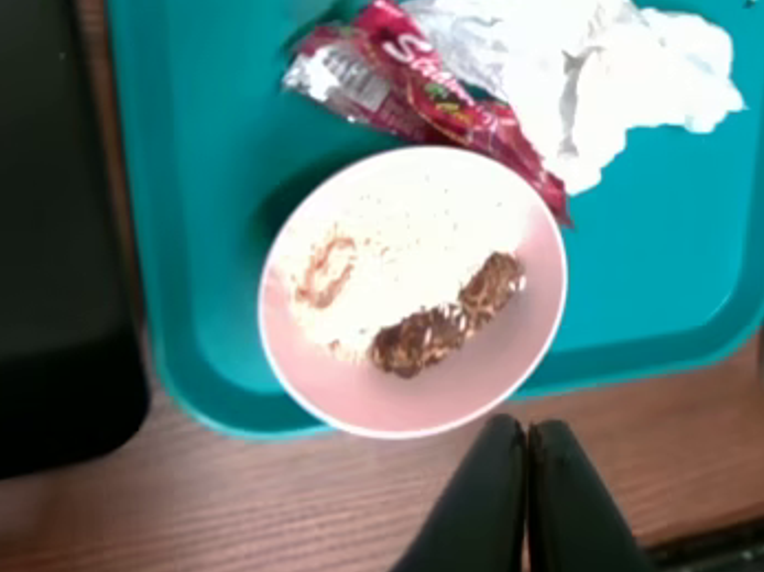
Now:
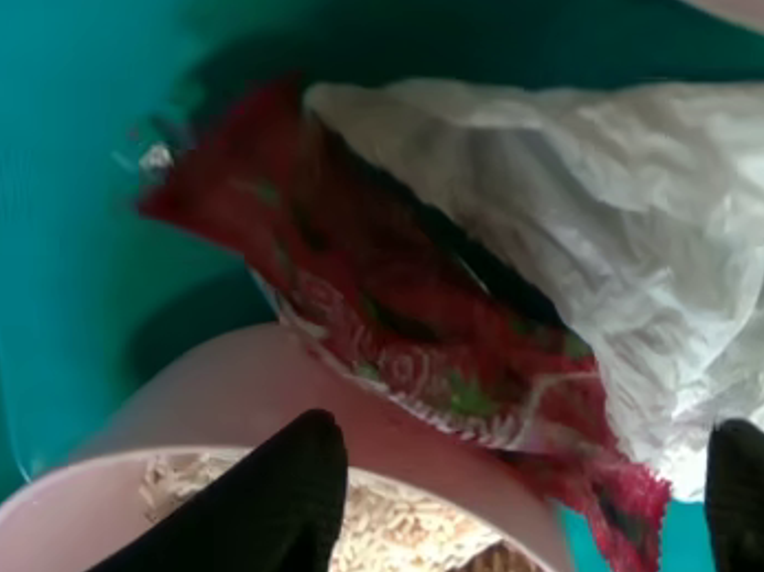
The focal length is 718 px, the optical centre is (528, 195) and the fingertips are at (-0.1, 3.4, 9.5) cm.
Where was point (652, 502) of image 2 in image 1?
[559, 196]
